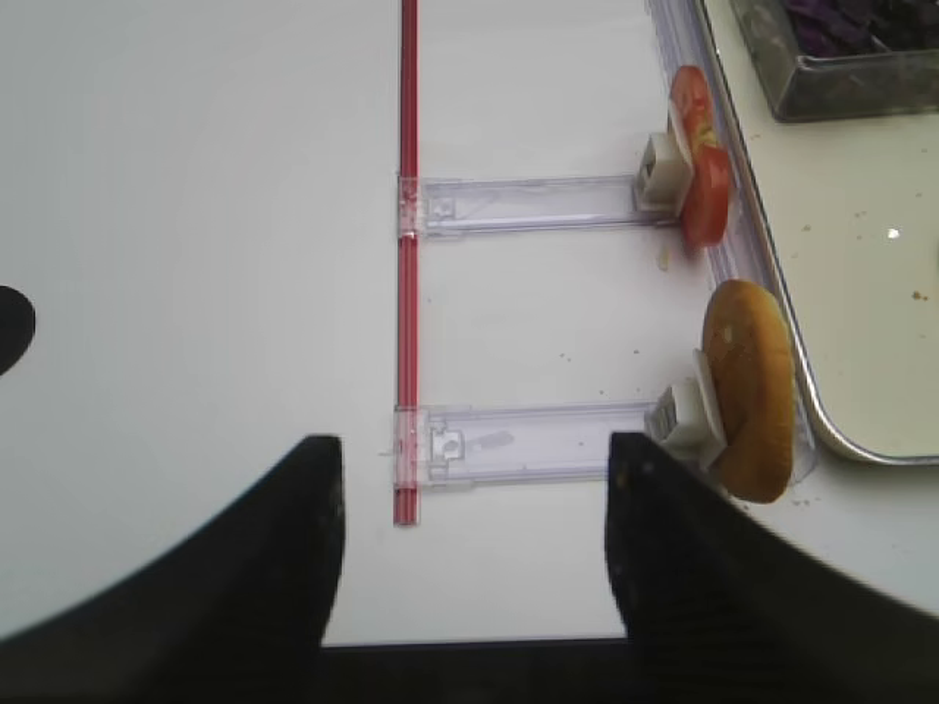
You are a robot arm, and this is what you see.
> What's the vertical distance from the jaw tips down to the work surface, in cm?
20.7 centimeters
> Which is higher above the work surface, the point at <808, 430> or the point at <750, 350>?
the point at <750, 350>
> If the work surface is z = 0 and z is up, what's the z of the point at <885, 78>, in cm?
3.5 centimeters
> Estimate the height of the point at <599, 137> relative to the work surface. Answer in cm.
0.0 centimeters
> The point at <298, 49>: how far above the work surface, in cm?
0.0 centimeters
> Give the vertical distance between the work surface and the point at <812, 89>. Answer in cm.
2.8 centimeters
